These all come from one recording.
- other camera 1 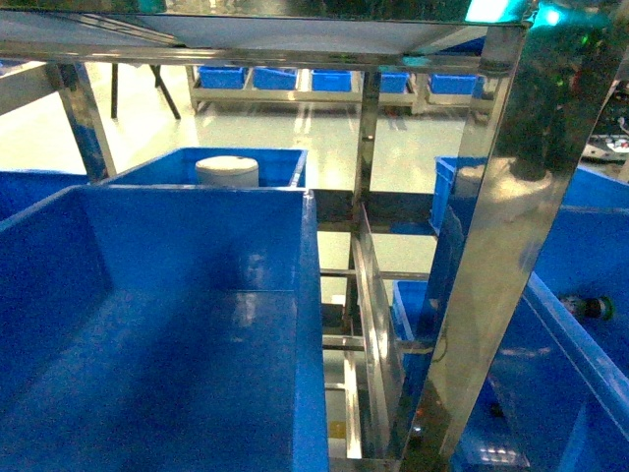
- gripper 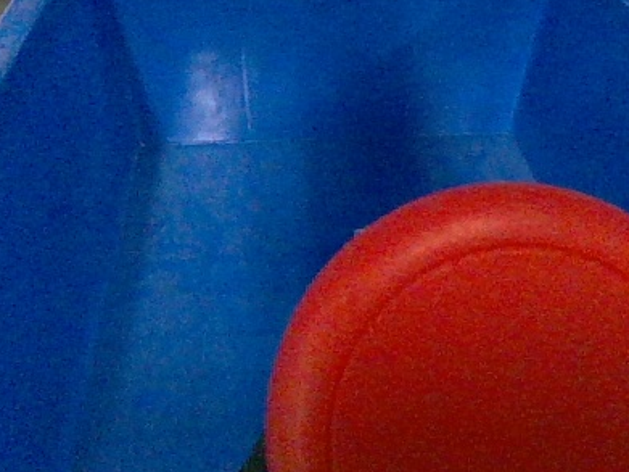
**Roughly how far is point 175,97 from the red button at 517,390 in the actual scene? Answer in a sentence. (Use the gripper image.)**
A straight line from point 175,97 to the red button at 517,390 would be 19.0 in long.

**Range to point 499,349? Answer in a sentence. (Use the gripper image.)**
The distance between the lens and point 499,349 is 2.3 in.

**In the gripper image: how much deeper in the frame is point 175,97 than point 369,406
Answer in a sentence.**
Subtracting the depth of point 369,406 from that of point 175,97 gives 17.6 in.

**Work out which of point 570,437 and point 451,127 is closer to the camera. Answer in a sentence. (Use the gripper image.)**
Checking point 570,437 against point 451,127, the one with less depth is point 570,437.

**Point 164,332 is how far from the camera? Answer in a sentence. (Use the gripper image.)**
Point 164,332 is at a depth of 16.0 in.

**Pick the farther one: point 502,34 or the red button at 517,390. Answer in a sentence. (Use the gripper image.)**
Of point 502,34 and the red button at 517,390, the more distant from the viewpoint is point 502,34.

